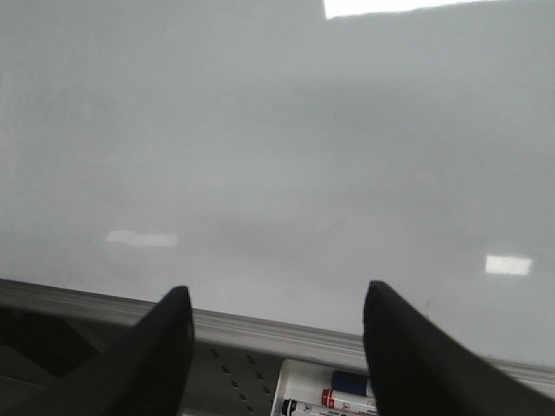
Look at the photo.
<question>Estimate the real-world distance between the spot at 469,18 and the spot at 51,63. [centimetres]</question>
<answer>27.7 centimeters.</answer>
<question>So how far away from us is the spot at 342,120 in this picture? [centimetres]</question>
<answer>25.3 centimeters.</answer>
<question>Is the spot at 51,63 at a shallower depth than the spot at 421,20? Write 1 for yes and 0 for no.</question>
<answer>0</answer>
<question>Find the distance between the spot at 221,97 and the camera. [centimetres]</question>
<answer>27.3 centimeters.</answer>
